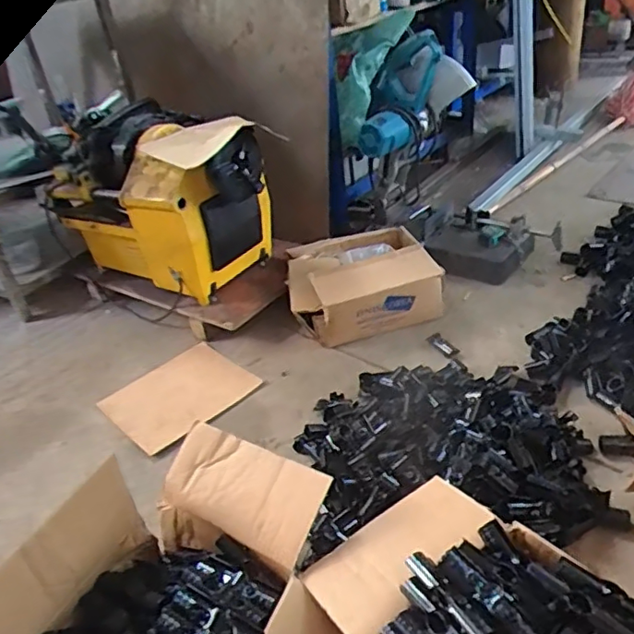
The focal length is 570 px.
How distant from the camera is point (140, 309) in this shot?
1.682 m

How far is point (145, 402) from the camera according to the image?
4.376 feet

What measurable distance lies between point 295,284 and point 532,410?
63.8cm

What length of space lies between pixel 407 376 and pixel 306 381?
24.0 cm

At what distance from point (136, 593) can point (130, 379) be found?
67.1 cm

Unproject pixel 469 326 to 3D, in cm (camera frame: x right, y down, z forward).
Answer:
(37.6, 2.3, 141.6)

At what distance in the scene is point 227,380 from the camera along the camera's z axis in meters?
1.344

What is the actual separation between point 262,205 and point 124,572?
3.056 feet

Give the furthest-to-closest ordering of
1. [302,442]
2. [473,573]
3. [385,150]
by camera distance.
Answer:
[385,150], [302,442], [473,573]

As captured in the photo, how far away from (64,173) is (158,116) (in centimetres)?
34.4

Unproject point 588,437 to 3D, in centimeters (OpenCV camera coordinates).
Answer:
(51.1, 22.8, 107.8)

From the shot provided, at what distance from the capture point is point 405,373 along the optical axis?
1.154m

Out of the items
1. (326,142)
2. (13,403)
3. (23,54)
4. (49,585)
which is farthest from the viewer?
(23,54)

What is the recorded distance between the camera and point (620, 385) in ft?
3.608

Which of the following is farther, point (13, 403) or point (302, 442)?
point (13, 403)

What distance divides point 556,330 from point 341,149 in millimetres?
882

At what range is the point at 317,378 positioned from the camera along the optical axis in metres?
1.277

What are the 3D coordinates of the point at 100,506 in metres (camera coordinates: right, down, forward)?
(-0.300, 0.261, 0.795)

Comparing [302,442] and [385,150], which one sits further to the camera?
[385,150]

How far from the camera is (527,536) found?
0.781m

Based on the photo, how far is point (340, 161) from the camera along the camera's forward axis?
1857mm

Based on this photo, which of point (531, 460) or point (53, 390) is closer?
point (531, 460)

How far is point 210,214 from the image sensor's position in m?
1.464
